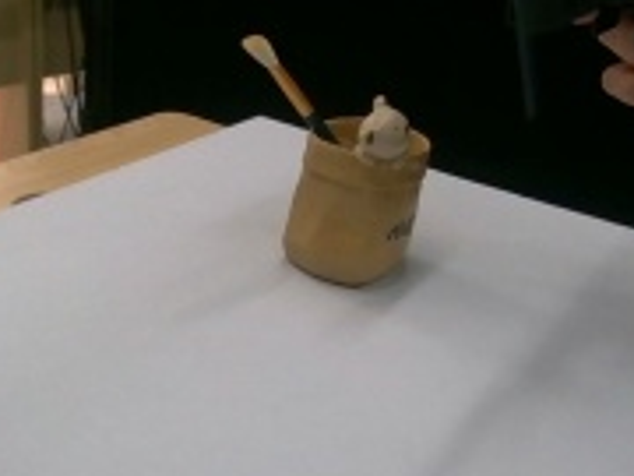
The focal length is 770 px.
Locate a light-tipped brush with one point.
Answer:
[297,93]

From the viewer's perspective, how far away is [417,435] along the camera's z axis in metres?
0.337

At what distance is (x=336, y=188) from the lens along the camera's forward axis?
430 mm

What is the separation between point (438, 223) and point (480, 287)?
8.6cm

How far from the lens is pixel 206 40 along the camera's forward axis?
1444 millimetres

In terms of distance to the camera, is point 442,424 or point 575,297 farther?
point 575,297

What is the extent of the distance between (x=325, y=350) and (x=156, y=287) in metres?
0.103

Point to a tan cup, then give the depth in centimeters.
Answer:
[357,206], 43.0 centimeters

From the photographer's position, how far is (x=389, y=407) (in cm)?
35.3

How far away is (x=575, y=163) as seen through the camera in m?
1.069

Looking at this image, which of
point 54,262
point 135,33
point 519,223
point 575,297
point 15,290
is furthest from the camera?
point 135,33

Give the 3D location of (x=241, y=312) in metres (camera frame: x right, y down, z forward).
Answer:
(-0.041, 0.040, 0.407)

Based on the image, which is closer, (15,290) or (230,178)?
(15,290)

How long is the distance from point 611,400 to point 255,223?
0.240m

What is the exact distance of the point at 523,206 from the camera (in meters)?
0.605

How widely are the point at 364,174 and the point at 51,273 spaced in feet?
0.593

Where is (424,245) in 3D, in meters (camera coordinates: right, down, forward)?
(0.070, 0.006, 0.516)

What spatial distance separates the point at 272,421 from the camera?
0.330 metres

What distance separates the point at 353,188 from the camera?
427 millimetres
